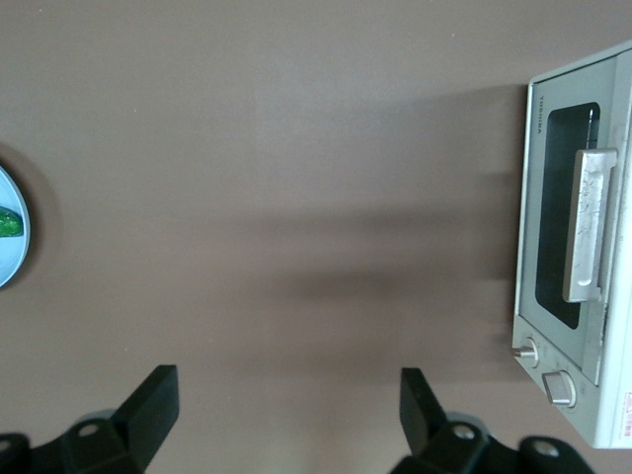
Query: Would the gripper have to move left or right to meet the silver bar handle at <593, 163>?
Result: Right, that's it.
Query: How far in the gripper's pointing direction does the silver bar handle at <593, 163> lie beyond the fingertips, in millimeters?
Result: Close to 174 mm.
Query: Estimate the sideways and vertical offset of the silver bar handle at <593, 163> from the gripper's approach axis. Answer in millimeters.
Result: Move the gripper 237 mm right and 94 mm up.
